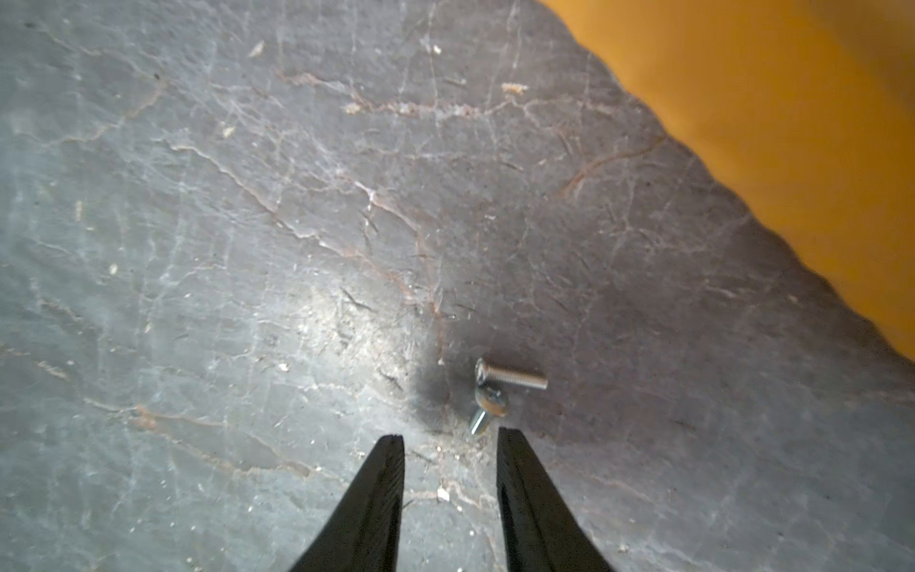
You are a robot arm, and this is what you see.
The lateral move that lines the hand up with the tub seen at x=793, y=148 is 8.9 centimeters to the right.
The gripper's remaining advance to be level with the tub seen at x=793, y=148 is 2.7 centimeters.
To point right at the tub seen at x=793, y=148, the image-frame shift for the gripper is up.
